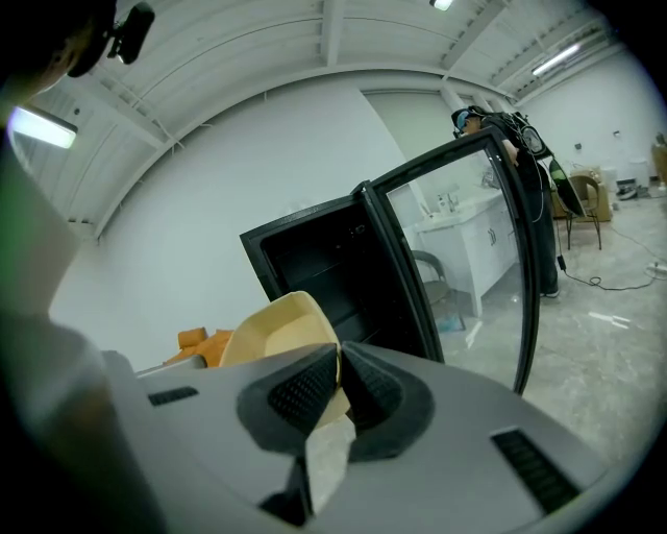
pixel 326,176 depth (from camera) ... 115.8 centimetres
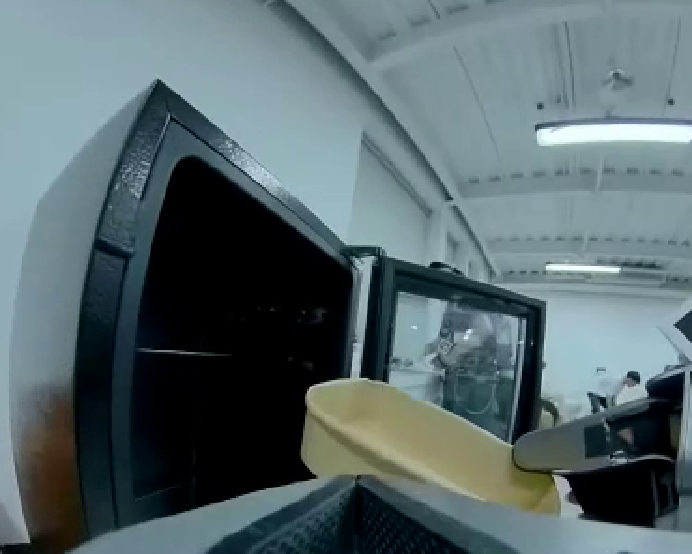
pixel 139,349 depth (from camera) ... 39.1 centimetres
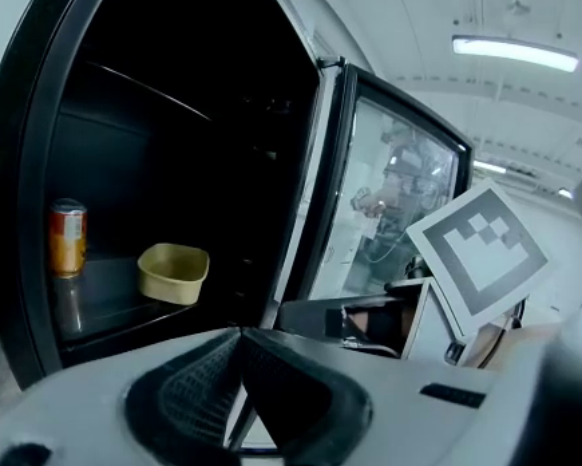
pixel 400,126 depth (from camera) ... 35.4 centimetres
